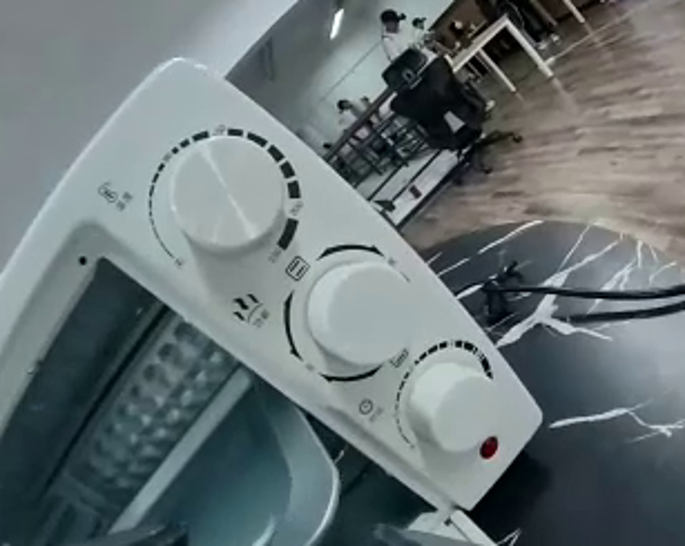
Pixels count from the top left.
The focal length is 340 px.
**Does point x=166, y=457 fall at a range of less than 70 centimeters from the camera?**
yes

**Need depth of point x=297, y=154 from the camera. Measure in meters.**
0.125 meters

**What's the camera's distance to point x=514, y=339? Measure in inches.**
10.7 inches

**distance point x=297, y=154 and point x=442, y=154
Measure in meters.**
3.612 meters

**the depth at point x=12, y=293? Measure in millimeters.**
88 millimeters

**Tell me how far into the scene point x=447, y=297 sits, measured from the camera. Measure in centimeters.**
14.7 centimeters

